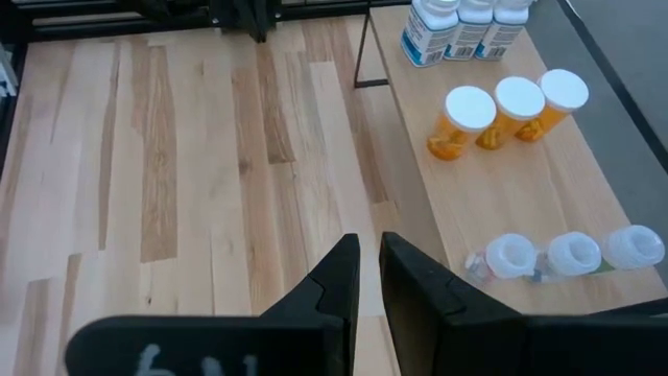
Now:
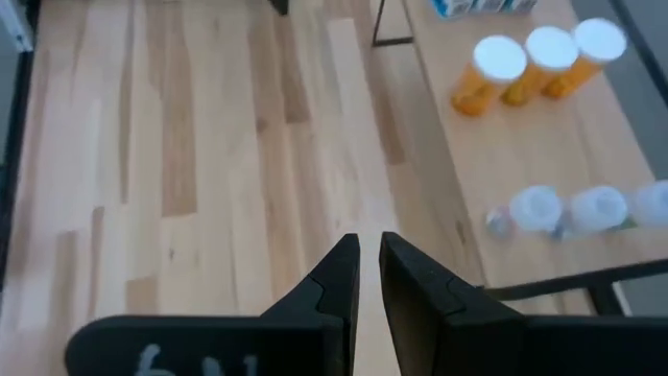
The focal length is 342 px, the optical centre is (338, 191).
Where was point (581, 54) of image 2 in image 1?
[548, 102]
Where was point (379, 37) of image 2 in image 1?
[360, 78]
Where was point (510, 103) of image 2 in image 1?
[485, 147]
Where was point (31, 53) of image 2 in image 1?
[14, 98]
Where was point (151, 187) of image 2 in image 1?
[131, 231]
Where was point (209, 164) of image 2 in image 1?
[190, 206]
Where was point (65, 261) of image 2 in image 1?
[35, 312]
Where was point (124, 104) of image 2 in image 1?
[106, 147]
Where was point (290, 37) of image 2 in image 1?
[273, 79]
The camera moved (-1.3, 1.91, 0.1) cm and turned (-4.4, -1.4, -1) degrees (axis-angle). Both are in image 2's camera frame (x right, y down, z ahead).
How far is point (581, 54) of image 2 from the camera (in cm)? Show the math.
In image 1: (548, 102)
Lens distortion: small
Corrected for the turn = (548, 102) rotated by (4.4, 1.4, 1) degrees = (567, 76)
Shift in y = 76 − 54 = 22 px
Pixels from centre = 76 − 191 = -115 px
Depth = (focal length × move down − pixels from centre × move ahead) ÷ shift = (342 × 1.91 − (-115) × 0.1) ÷ 22 = (653.22 − (-11.5)) ÷ 22 = 664.72 ÷ 22 = 30.2 cm
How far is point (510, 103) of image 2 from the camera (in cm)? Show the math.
In image 1: (485, 147)
Lens distortion: small
Corrected for the turn = (485, 147) rotated by (4.4, 1.4, 1) degrees = (498, 122)
Shift in y = 122 − 103 = 19 px
Pixels from centre = 122 − 191 = -69 px
Depth = (focal length × move down − pixels from centre × move ahead) ÷ shift = (342 × 1.91 − (-69) × 0.1) ÷ 19 = (653.22 − (-6.9)) ÷ 19 = 660.12 ÷ 19 = 34.7 cm
